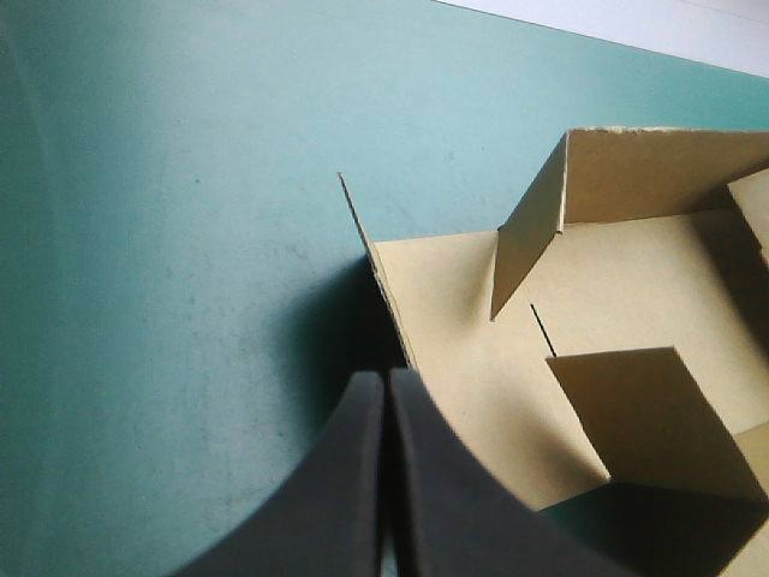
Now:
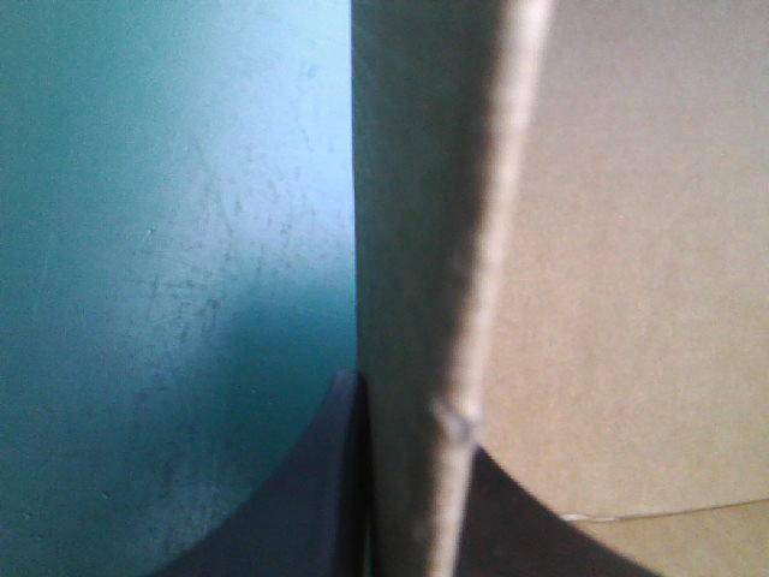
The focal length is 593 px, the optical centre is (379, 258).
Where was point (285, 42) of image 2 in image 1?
[434, 168]
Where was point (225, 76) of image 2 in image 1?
[410, 194]
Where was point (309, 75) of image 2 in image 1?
[456, 185]
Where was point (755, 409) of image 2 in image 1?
out of view
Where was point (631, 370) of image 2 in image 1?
out of view
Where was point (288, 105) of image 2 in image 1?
[452, 205]
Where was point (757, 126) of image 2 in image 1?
out of view
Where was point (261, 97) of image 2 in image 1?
[435, 203]
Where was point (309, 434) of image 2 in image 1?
on the gripper
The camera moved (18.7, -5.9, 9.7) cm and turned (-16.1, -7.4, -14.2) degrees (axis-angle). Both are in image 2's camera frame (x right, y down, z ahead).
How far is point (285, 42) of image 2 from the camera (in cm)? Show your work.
In image 1: (434, 168)
Lens distortion: small
Without the rotation = (434, 168) rotated by (16.1, 7.4, 14.2) degrees = (566, 11)
Shift in x = 566 − 285 = 281 px
Pixels from centre = 566 − 379 = 187 px
Depth = (focal length × move right − pixels from centre × move ahead) / shift = (593 × 18.7 − 187 × 9.7) / 281 = (11089.1 − 1813.9) / 281 = 9275.2 / 281 = 33.0 cm
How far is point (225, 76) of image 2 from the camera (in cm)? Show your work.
In image 1: (410, 194)
Lens distortion: small
Without the rotation = (410, 194) rotated by (16.1, 7.4, 14.2) degrees = (531, 35)
Shift in x = 531 − 225 = 306 px
Pixels from centre = 531 − 379 = 152 px
Depth = (focal length × move right − pixels from centre × move ahead) / shift = (593 × 18.7 − 152 × 9.7) / 306 = (11089.1 − 1474.4) / 306 = 9614.7 / 306 = 31.4 cm
